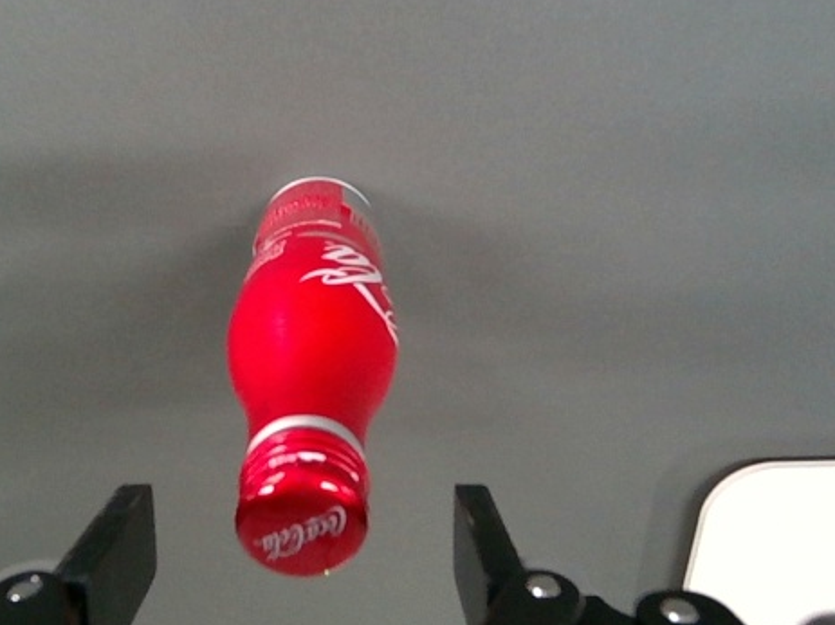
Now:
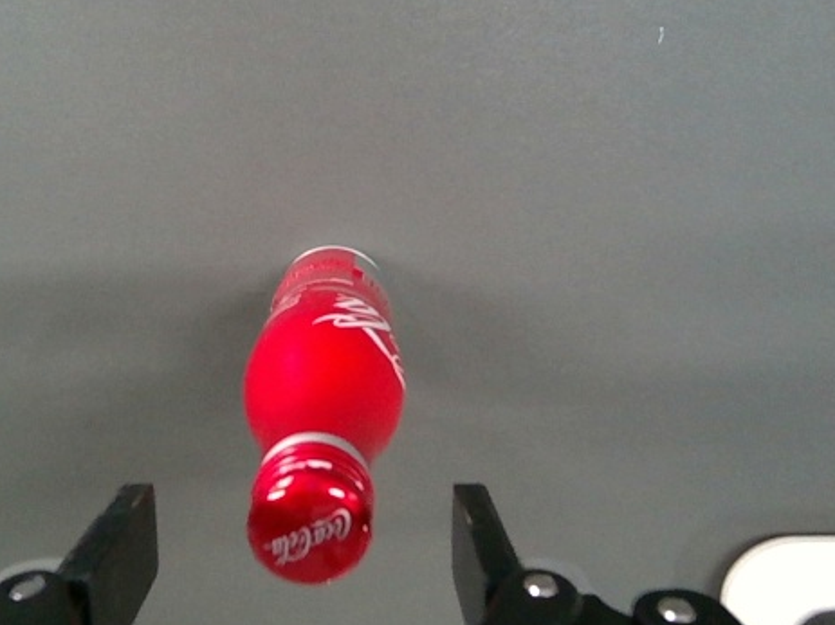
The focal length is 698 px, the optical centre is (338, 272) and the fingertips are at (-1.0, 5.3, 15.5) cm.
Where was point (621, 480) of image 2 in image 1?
[609, 411]
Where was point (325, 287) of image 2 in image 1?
[312, 232]
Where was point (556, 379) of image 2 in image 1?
[549, 312]
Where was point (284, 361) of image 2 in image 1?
[269, 326]
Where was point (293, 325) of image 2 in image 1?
[278, 281]
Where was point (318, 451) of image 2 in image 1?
[309, 439]
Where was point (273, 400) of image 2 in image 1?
[259, 373]
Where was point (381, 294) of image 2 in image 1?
[371, 234]
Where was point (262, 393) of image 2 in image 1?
[247, 363]
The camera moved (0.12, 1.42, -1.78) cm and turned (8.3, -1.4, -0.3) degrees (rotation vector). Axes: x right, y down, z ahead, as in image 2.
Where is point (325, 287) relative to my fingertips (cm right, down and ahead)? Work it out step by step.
In image 1: (312, 232)
Lens distortion: small
Corrected for the turn = (312, 232) rotated by (-8.3, 1.4, 0.3) degrees = (329, 333)
Shift in y = 333 - 287 = 46 px
Pixels from centre = 333 - 272 = 61 px
Depth = (focal length * move down - pixels from centre * move ahead) / shift = (698 * 1.42 - 61 * (-1.78)) / 46 = (991.16 - (-108.58)) / 46 = 1099.74 / 46 = 23.9 cm
Right of the camera = (x - centre x) * depth / focal length = (325 - 338) * 23.9 / 698 = -0.4 cm
Down from the camera = (y - centre y) * depth / focal length = (287 - 272) * 23.9 / 698 = 0.5 cm
From the fingertips = (right, down, depth) - fingertips = (-0.4, 0.5, 23.9) - (-1.0, 5.3, 15.5) = (0.6, -4.8, 8.4) cm
Would the fingertips close on that exact spot? no
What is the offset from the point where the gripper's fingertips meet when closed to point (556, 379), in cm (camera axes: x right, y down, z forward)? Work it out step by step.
In image 1: (549, 312)
Lens distortion: small
Corrected for the turn = (549, 312) rotated by (-8.3, 1.4, 0.3) degrees = (572, 417)
Shift in y = 417 - 379 = 38 px
Pixels from centre = 417 - 272 = 145 px
Depth = (focal length * move down - pixels from centre * move ahead) / shift = (698 * 1.42 - 145 * (-1.78)) / 38 = (991.16 - (-258.1)) / 38 = 1249.26 / 38 = 32.9 cm
Right of the camera = (x - centre x) * depth / focal length = (556 - 338) * 32.9 / 698 = 10.3 cm
Down from the camera = (y - centre y) * depth / focal length = (379 - 272) * 32.9 / 698 = 5.0 cm
From the fingertips = (right, down, depth) - fingertips = (10.3, 5.0, 32.9) - (-1.0, 5.3, 15.5) = (11.3, -0.3, 17.4) cm
Would the fingertips close on that exact spot? no
